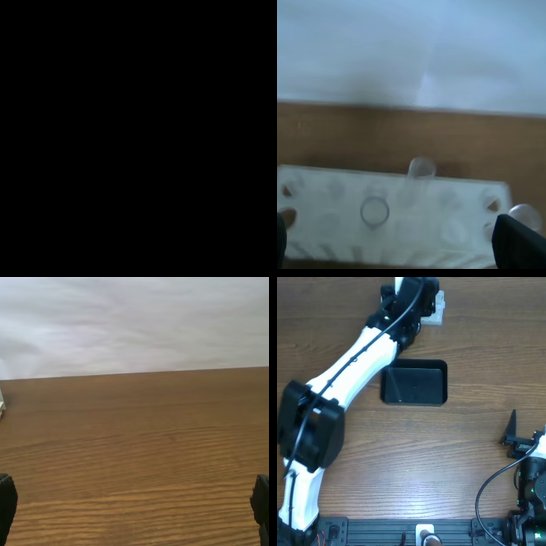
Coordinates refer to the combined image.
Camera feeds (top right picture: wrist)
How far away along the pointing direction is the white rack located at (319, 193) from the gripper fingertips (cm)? 8.6 centimetres from the fingertips.
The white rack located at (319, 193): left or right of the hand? I'd say left.
